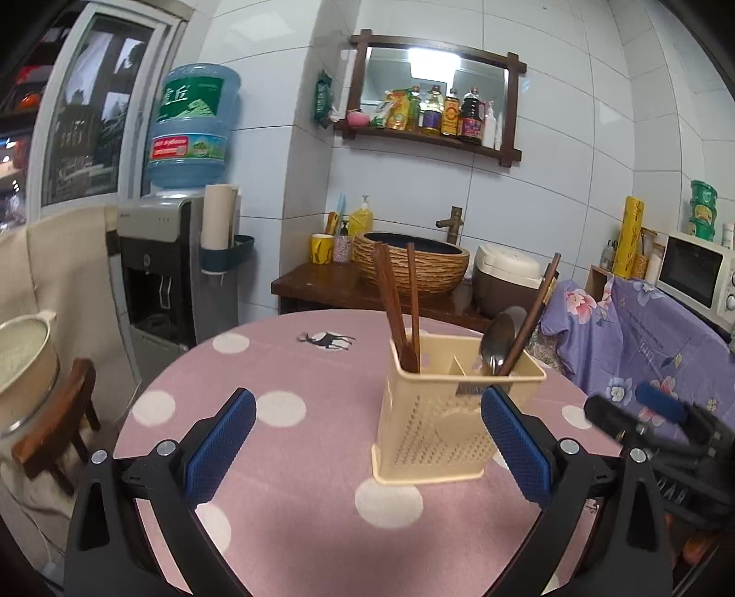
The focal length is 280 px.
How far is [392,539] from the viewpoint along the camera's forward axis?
7.74 inches

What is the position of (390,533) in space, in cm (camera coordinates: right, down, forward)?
(2.1, 21.4, 20.3)

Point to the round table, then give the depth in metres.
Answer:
[285, 505], 0.217 metres

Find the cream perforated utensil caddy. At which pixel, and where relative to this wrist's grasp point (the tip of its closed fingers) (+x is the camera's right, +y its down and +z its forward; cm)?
(427, 432), offset (5.3, 7.4, 9.6)

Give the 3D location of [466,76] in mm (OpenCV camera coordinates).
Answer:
(424, -995, 845)

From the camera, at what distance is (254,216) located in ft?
2.66

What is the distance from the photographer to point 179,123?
0.50 m

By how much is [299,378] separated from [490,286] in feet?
1.80

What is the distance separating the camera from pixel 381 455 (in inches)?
9.94

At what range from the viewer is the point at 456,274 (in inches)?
31.63

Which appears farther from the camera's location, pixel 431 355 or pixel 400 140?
pixel 400 140

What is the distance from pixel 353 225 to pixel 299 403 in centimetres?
85.7

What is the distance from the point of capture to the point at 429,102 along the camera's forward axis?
2.846 feet

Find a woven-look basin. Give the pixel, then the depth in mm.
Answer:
[440, 269], 769 mm

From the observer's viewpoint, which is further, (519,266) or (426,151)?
(426,151)

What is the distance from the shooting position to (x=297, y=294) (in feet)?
2.63

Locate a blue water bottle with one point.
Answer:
(193, 124)

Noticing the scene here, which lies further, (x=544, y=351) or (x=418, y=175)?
(x=418, y=175)

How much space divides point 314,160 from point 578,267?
1243 millimetres

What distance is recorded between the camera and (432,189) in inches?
41.89

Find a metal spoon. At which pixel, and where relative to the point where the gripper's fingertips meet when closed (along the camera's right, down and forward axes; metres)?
[499, 338], offset (0.132, -0.004, 0.130)

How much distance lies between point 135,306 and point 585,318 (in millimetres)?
1407
